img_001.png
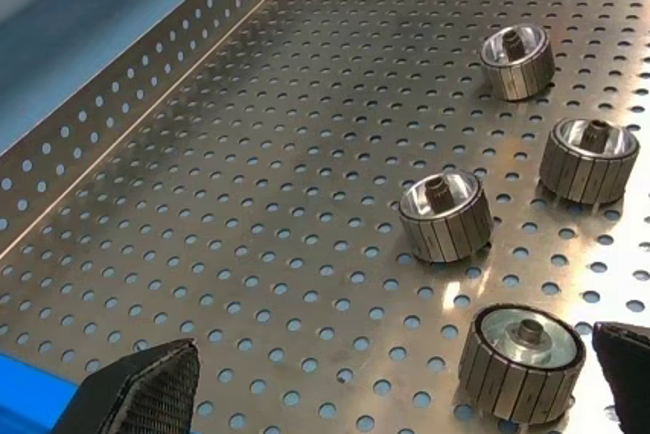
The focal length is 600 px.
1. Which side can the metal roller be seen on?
right
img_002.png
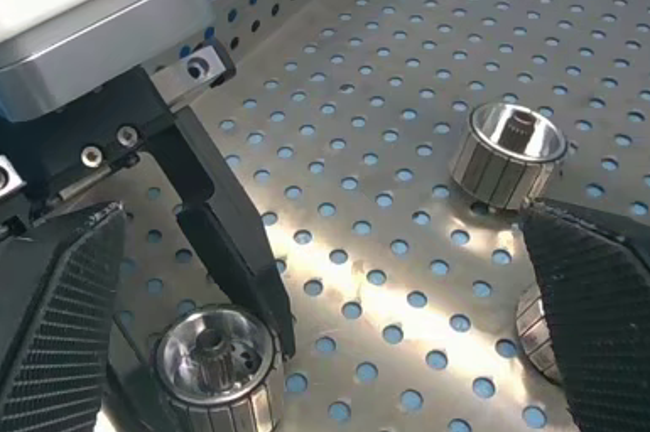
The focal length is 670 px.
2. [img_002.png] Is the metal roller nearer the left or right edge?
right
